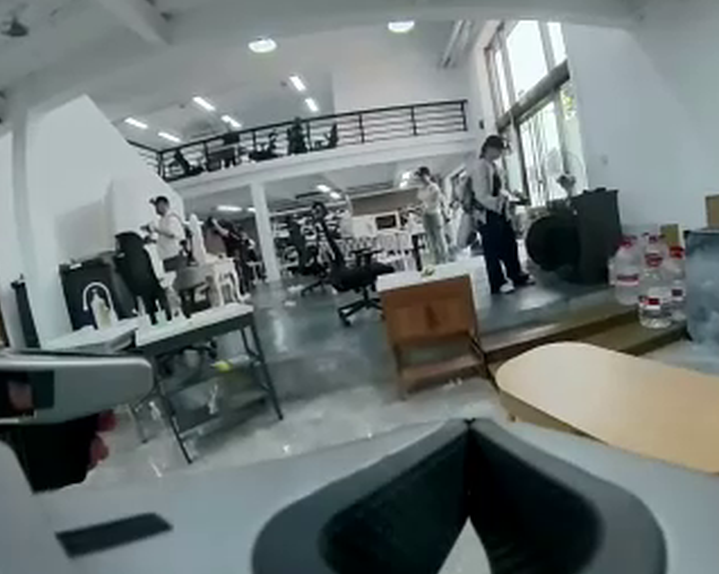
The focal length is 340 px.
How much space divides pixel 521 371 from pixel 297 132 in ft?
20.493

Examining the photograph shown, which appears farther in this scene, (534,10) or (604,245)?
(604,245)

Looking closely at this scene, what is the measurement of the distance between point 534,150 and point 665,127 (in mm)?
3376

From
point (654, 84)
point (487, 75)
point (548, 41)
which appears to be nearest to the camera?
point (654, 84)

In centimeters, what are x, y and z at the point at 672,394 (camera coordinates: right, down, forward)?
(97.8, 39.3, 80.1)

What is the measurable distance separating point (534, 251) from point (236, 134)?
6094 millimetres

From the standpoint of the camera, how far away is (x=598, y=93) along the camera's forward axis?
107.78 inches

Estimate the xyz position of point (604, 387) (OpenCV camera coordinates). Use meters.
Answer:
(0.838, 0.388, 0.998)

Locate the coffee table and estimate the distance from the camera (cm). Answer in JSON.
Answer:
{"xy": [638, 407], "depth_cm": 82.6}

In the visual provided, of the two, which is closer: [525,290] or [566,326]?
[566,326]

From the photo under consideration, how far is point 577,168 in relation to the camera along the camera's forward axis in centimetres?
394.5

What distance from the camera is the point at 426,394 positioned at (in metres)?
2.286

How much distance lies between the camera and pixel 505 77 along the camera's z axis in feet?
17.960

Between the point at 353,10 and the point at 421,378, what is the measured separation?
8.665ft

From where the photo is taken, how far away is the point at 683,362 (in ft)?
4.974

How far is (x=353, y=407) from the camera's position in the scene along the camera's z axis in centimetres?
236.6

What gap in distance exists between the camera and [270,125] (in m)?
6.424

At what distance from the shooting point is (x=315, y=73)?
6280 millimetres
